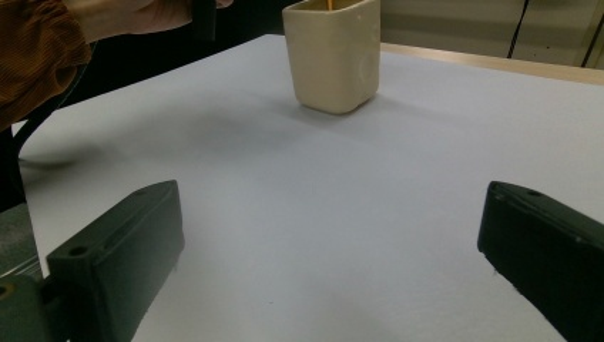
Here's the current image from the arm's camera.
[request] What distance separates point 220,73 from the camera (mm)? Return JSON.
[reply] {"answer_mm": 527}
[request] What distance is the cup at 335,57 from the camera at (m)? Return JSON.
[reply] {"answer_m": 0.305}
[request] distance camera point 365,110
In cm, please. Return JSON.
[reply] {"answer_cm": 35.1}
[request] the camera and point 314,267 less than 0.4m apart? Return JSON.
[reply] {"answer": true}
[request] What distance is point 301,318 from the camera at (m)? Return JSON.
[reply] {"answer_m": 0.173}
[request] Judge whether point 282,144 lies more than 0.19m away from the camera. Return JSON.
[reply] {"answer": true}
